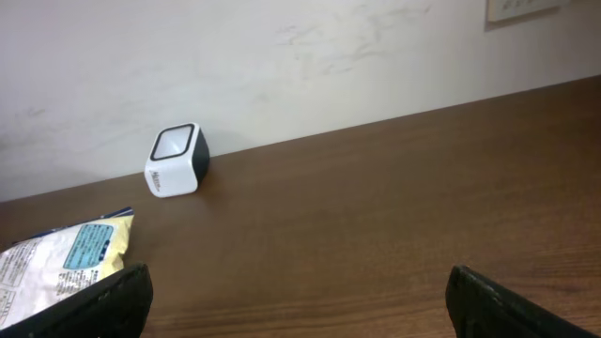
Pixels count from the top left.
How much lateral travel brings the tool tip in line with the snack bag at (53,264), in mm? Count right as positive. -265
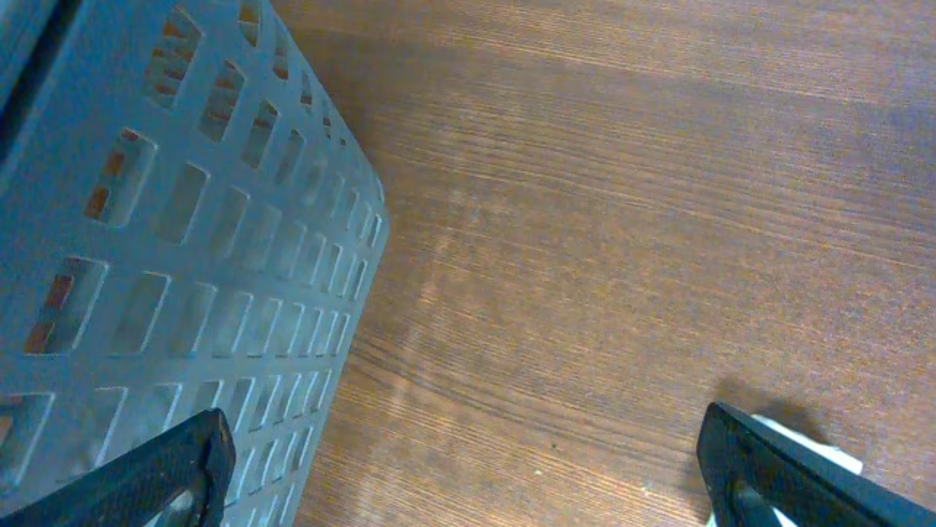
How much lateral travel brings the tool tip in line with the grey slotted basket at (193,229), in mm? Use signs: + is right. -93
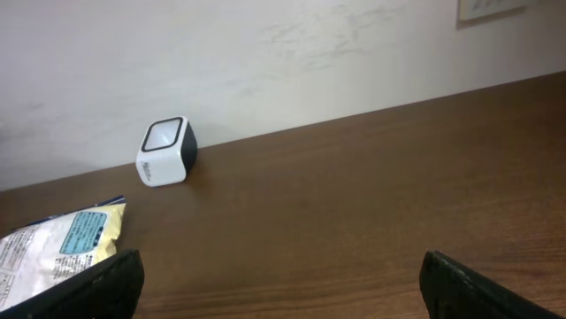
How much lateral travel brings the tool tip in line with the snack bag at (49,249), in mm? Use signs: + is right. -265
